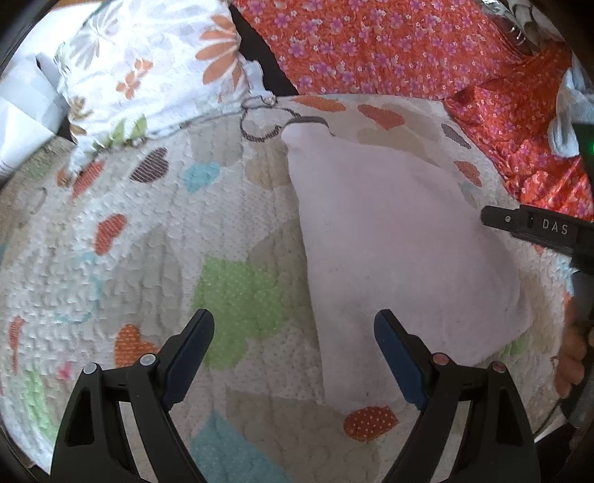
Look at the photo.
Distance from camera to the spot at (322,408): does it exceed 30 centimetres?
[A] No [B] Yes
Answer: A
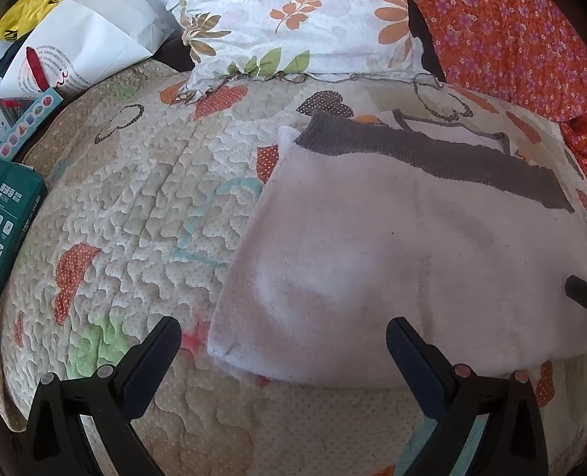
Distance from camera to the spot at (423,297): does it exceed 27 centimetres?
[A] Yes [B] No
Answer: B
